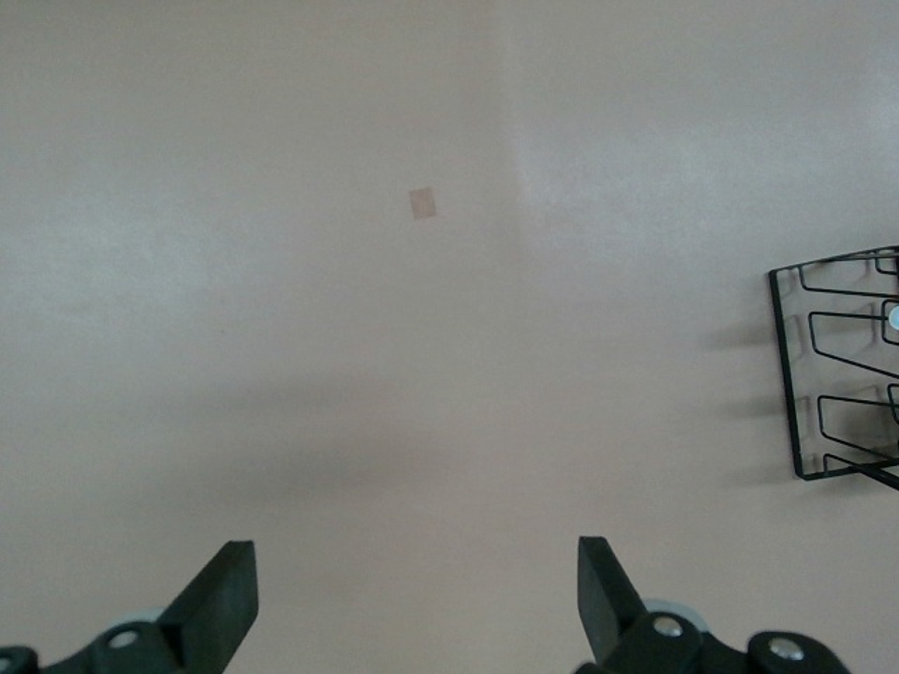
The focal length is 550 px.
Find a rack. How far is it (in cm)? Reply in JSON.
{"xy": [835, 302], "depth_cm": 55.3}
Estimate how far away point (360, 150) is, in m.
0.55
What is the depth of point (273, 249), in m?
0.57
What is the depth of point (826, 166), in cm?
54.0
